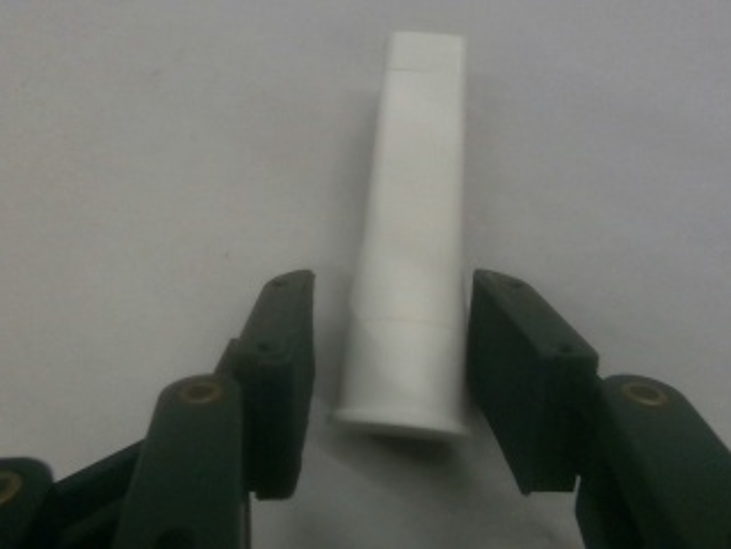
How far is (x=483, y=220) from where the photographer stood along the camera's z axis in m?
0.12

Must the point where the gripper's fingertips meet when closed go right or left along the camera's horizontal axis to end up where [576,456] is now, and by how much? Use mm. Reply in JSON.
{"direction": "right", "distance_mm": 25}

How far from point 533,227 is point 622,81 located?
0.171ft

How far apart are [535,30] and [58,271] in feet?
0.47

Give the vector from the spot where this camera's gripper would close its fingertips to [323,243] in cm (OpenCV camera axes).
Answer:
(-1.5, -1.4, 0.8)

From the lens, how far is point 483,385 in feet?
0.28

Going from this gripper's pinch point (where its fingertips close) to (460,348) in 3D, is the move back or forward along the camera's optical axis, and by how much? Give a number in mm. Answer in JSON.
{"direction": "back", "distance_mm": 28}

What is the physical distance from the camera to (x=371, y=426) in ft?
0.29

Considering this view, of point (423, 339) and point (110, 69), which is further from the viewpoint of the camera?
point (110, 69)

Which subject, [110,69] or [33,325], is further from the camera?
[110,69]

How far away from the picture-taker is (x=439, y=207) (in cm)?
9.9

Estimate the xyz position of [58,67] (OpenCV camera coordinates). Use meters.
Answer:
(-0.087, -0.059, 0.137)

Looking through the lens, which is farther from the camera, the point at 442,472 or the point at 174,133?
the point at 174,133

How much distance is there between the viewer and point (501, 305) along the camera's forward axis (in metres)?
0.08

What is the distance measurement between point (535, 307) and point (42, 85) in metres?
0.14

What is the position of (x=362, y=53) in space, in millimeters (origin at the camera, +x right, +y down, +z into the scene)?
(-1, -62, 139)

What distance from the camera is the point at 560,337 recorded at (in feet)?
0.23

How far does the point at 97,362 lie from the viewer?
110 millimetres

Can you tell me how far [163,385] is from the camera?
4.29 inches

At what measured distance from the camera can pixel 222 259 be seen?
11.9cm

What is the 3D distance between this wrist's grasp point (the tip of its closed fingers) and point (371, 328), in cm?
2.2

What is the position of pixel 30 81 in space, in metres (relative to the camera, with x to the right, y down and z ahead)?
(-0.094, -0.054, 0.135)

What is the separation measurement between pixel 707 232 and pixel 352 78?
0.10 m

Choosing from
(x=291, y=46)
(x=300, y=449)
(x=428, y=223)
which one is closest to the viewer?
(x=300, y=449)

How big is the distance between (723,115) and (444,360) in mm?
108

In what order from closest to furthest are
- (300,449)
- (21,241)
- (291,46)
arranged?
(300,449) < (21,241) < (291,46)
